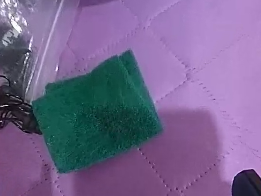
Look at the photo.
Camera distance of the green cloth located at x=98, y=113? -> 18.7 centimetres
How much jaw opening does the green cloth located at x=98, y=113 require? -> 7.5 centimetres
